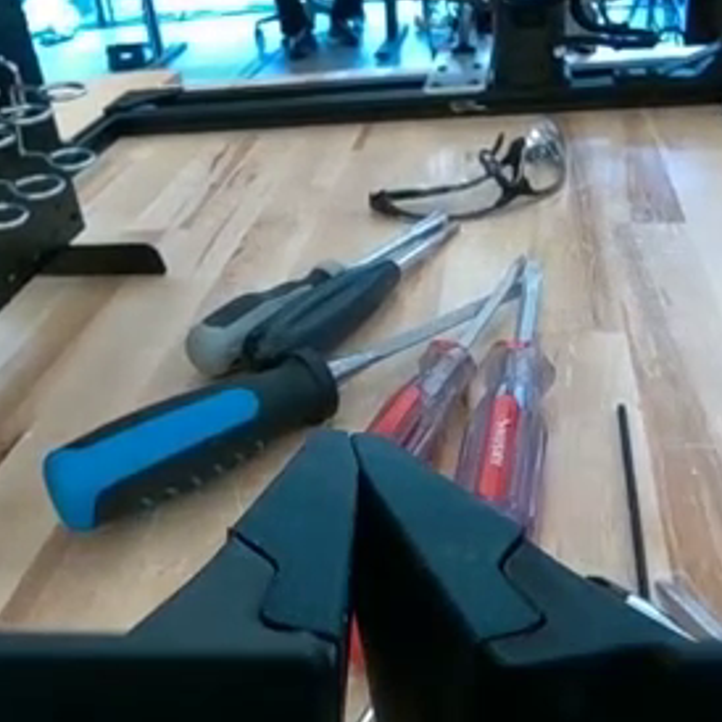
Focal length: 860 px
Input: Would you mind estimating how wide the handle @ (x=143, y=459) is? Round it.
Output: I'd estimate 3 cm.
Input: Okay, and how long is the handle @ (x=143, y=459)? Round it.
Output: It comes to about 13 cm.
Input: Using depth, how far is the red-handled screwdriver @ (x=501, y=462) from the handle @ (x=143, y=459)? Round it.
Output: 14 cm
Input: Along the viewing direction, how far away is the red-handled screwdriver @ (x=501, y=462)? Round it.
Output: Roughly 32 cm.
